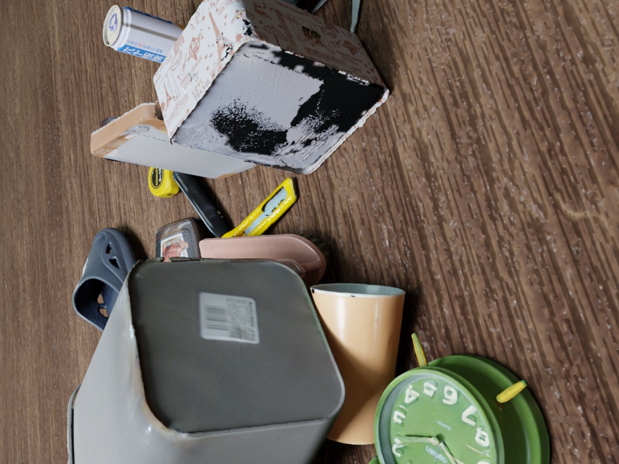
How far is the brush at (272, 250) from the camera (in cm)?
60.2
